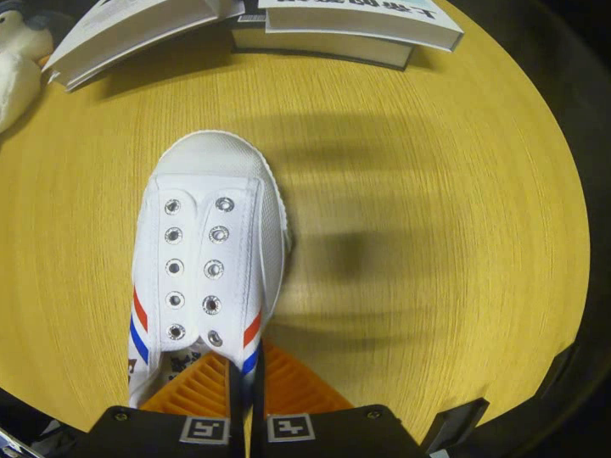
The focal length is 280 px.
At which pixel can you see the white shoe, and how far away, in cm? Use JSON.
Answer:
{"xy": [208, 249], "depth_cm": 12.0}

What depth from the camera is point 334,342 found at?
190mm

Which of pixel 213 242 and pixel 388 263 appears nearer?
pixel 213 242

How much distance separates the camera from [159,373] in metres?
0.10

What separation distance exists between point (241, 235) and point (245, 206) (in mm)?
16

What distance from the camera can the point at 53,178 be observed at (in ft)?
0.66

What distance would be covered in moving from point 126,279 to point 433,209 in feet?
0.84

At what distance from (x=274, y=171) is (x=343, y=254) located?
0.09m

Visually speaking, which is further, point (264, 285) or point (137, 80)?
point (137, 80)

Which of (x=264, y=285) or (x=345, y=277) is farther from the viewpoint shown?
(x=345, y=277)

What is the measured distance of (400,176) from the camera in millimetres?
201

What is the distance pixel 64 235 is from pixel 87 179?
7.0 cm

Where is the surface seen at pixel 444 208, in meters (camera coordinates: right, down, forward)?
(0.110, -0.019, 0.199)

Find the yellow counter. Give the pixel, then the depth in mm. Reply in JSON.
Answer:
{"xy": [417, 258], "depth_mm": 195}

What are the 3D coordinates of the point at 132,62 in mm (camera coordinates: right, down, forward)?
(-177, -219, 211)

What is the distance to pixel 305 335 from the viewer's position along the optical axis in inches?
7.49

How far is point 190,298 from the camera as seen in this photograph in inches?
4.54

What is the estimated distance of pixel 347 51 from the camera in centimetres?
20.1

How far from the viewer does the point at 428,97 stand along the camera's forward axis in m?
0.21
